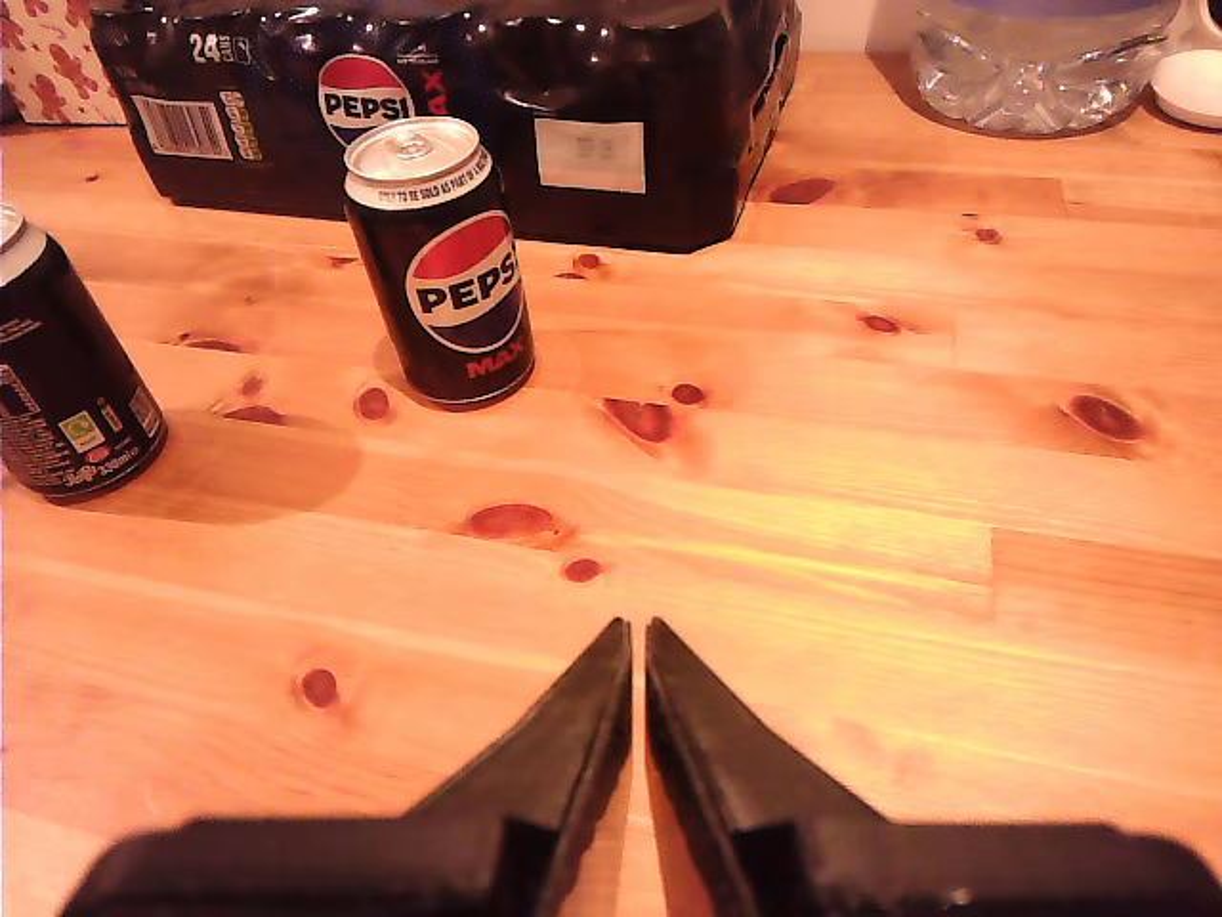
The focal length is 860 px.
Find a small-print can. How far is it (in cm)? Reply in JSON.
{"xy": [426, 201], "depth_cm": 33.2}
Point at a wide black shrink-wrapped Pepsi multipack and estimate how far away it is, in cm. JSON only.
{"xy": [625, 115], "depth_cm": 43.5}
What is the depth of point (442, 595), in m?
0.330
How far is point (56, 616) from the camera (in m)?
0.338
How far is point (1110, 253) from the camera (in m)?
0.449
